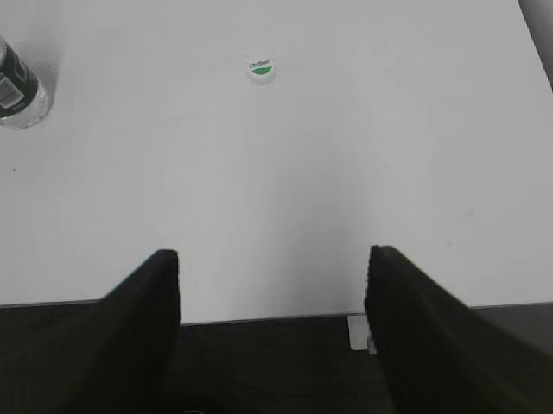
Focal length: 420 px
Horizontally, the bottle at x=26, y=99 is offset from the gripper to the left.
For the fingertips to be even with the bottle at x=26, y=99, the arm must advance 32.9 cm.
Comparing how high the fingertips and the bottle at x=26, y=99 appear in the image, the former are lower.
